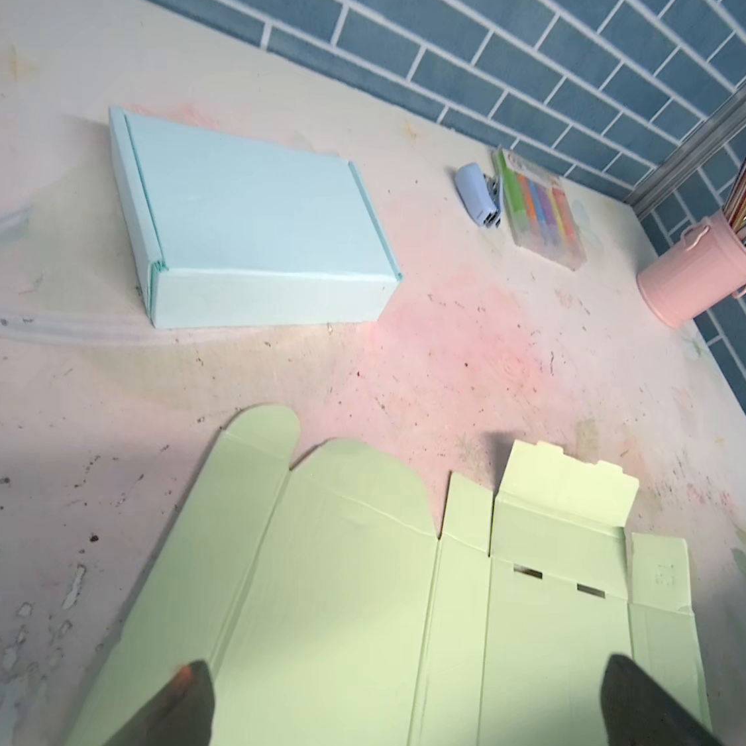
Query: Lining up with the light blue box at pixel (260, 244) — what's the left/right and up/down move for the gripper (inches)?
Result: 3.1 inches to the left and 2.3 inches up
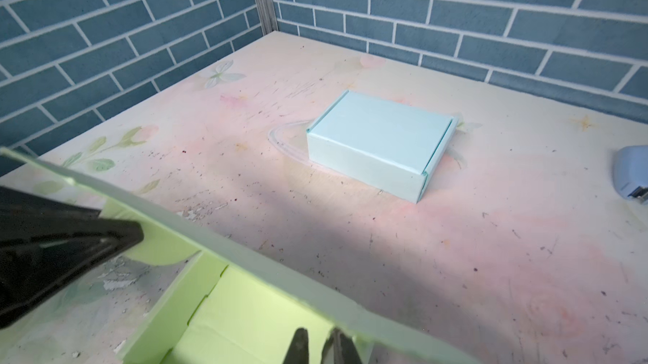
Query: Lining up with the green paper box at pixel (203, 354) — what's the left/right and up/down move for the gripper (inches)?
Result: 3.7 inches to the left and 4.5 inches down
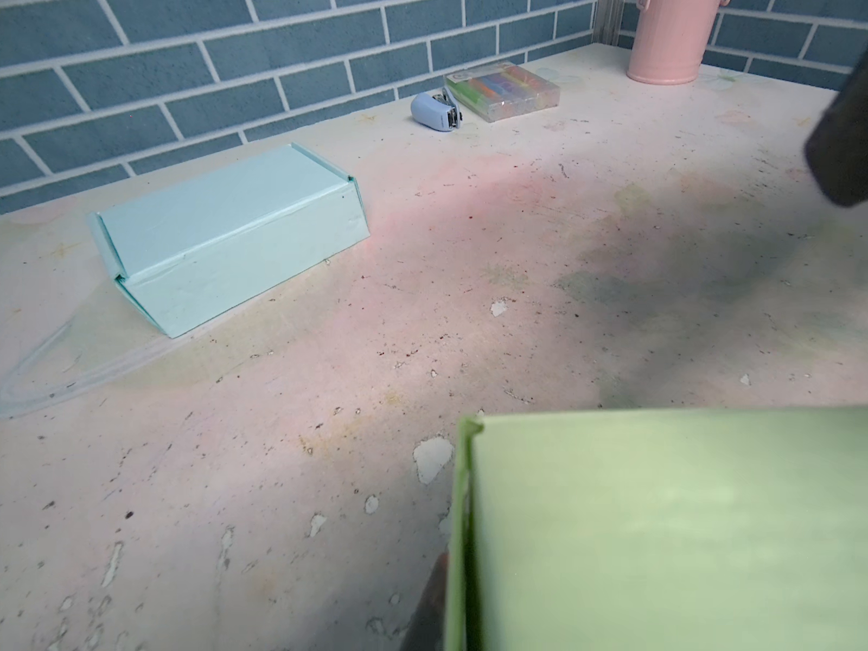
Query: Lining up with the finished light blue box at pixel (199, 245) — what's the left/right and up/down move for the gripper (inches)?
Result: 6.5 inches to the left and 1.8 inches up
